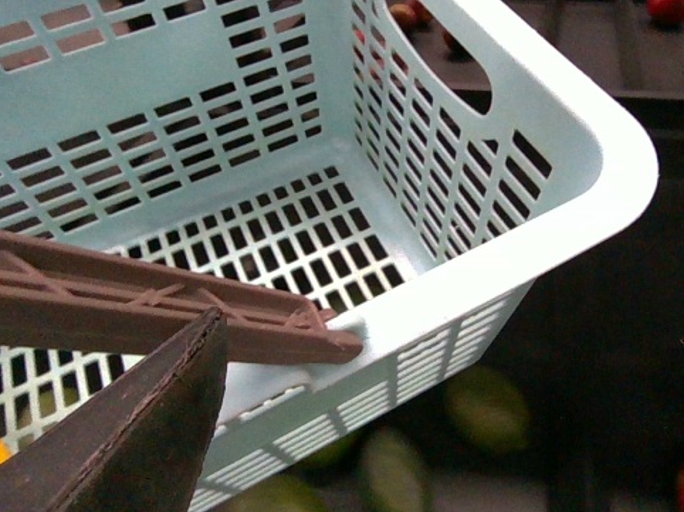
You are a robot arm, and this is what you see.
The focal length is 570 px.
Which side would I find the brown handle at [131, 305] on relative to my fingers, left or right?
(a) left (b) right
(a)
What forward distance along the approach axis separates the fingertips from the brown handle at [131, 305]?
8 mm
